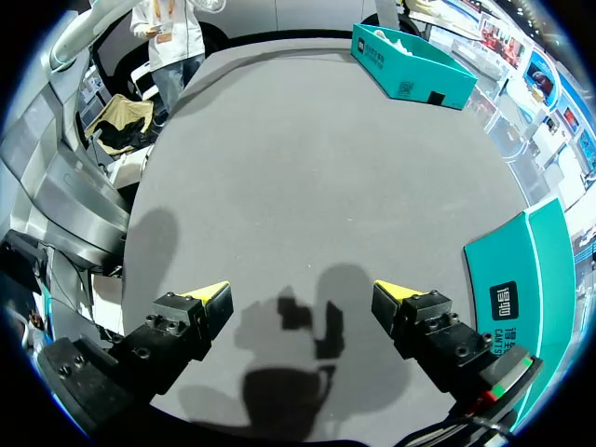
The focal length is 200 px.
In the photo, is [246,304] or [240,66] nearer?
[246,304]

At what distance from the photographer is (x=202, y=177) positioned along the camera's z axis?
1.056ft

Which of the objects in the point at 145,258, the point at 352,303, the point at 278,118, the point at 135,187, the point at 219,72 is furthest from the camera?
the point at 135,187

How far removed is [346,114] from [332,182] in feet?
0.62

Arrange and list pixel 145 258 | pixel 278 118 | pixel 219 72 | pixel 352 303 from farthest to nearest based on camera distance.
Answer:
1. pixel 219 72
2. pixel 278 118
3. pixel 145 258
4. pixel 352 303

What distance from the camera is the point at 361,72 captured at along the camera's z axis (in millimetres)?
484

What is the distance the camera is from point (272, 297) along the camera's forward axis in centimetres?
23.7

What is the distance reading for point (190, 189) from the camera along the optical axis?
0.31m

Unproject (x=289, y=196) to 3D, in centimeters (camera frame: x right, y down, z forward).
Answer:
(-2.0, -2.6, 29.8)

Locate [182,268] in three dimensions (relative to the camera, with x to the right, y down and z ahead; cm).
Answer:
(-18.1, 8.3, 25.3)

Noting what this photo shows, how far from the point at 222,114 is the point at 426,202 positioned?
1.551 ft

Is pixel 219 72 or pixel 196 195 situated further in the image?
pixel 219 72

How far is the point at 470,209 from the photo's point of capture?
0.908ft

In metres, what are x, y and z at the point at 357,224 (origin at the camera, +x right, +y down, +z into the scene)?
(0.079, 0.015, 0.276)

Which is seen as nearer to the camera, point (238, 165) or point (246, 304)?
point (246, 304)

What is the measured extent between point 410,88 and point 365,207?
0.37 metres

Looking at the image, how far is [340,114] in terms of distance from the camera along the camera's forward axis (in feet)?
1.25

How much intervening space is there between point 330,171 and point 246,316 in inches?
9.87

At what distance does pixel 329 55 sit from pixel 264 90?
0.35 m

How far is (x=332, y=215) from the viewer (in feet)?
0.93

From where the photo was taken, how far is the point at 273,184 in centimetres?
30.8

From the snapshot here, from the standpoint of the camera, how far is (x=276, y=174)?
1.039ft

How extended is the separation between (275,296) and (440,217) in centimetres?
28.7
